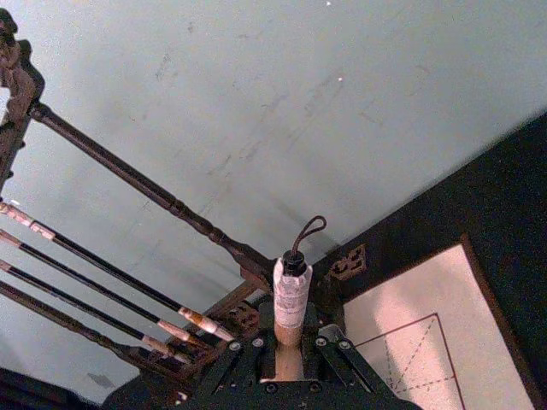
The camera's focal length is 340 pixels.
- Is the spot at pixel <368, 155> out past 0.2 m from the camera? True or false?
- true
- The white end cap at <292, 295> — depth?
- 13.8 cm
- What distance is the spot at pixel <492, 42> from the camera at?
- 27.6 cm
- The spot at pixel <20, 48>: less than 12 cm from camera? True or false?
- false
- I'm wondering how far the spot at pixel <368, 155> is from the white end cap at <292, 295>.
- 25.3 cm
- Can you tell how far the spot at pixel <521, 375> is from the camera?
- 19.8 cm
